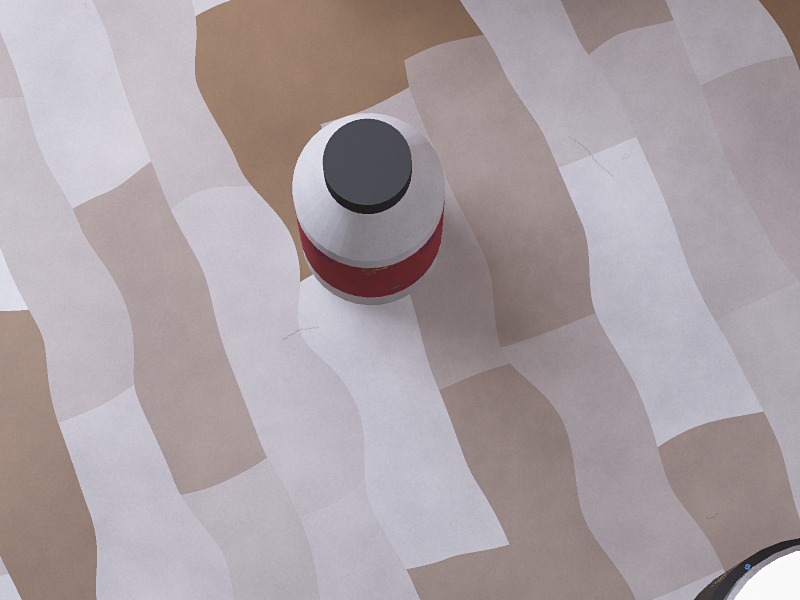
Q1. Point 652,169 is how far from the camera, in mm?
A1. 899 millimeters

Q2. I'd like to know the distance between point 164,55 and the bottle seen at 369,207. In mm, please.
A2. 161 millimeters

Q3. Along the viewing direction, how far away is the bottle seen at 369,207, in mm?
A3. 786 millimeters

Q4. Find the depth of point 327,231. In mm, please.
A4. 808 millimeters

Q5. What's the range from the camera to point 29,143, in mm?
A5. 902 millimeters

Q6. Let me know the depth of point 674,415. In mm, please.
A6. 880 millimeters

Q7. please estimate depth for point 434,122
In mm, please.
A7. 903 millimeters

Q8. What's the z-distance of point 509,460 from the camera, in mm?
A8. 877 millimeters

